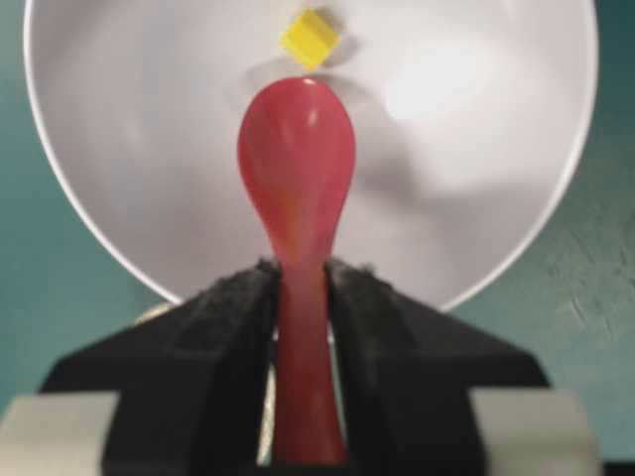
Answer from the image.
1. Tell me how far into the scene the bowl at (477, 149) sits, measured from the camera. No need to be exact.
21 centimetres
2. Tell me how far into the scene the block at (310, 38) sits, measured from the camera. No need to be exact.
22 centimetres
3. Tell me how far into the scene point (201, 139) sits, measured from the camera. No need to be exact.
23 centimetres
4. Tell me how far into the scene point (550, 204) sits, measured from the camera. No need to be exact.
18 centimetres
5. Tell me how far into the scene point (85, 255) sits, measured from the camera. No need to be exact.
29 centimetres
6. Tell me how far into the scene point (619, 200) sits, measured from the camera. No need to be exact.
25 centimetres
